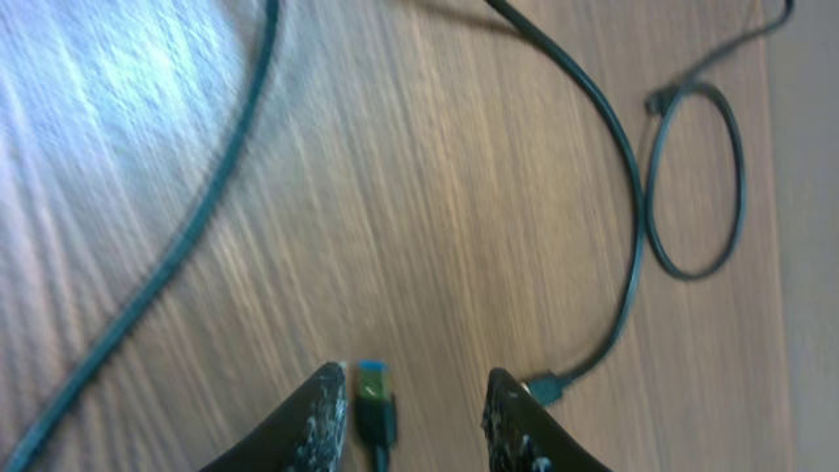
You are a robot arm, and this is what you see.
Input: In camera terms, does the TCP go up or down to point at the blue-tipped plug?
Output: down
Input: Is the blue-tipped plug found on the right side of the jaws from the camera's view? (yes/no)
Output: no
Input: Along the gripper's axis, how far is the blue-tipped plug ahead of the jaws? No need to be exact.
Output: 5 centimeters
